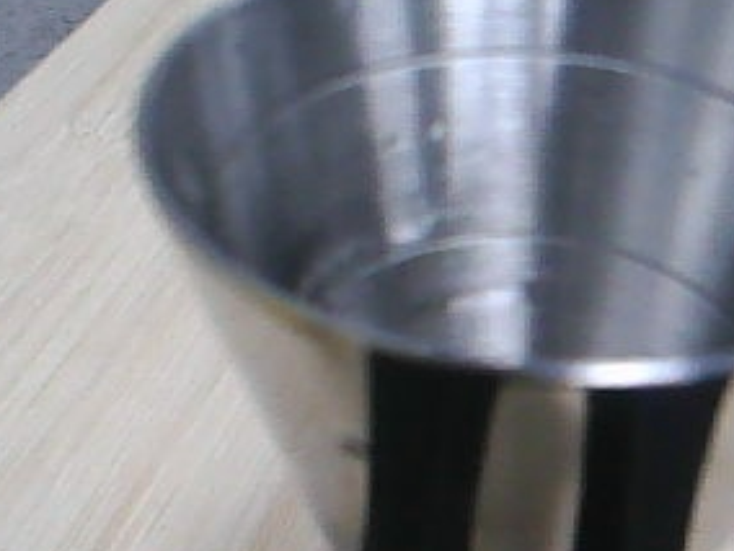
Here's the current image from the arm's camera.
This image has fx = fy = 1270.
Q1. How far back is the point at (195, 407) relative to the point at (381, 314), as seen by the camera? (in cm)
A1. about 12.5 cm

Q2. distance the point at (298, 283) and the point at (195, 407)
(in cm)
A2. about 13.5 cm

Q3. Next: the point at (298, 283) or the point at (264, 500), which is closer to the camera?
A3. the point at (298, 283)

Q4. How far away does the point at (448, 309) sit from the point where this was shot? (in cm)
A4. about 9.9 cm

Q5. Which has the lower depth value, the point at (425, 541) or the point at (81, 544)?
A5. the point at (425, 541)

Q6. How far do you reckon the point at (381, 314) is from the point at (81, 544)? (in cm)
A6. about 11.8 cm

